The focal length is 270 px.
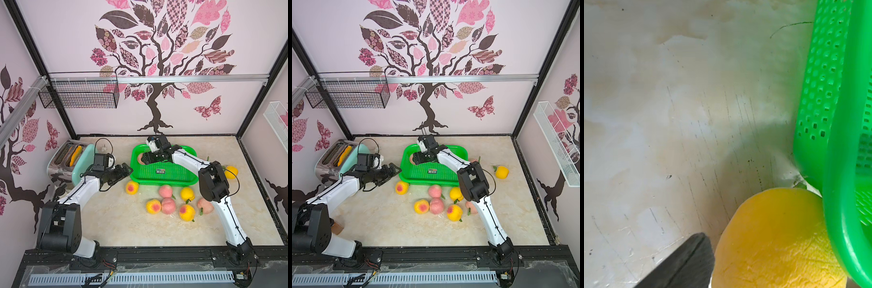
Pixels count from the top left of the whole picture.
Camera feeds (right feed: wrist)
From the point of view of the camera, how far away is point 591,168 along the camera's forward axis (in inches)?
6.76

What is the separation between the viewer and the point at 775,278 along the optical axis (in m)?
0.14

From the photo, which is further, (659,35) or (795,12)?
(795,12)

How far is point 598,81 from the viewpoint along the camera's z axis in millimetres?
166

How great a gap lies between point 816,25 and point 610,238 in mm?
174

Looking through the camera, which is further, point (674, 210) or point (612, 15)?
point (674, 210)

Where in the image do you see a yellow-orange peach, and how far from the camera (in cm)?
(776, 266), 14.0 cm

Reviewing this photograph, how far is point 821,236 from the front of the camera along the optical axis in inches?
5.62

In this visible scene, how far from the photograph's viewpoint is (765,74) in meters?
0.19

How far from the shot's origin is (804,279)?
0.448 ft

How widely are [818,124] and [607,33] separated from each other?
0.12 metres

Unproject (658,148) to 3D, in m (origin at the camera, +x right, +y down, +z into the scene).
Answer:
(-0.036, 0.001, 0.179)

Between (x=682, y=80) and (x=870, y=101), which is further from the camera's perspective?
(x=870, y=101)

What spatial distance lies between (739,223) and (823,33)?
0.12 metres

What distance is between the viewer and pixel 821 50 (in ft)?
0.56

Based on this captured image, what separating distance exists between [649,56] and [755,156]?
8.8 cm

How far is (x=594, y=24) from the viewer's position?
0.16 metres

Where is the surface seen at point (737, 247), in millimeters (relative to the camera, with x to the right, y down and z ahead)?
(7, 49, 156)
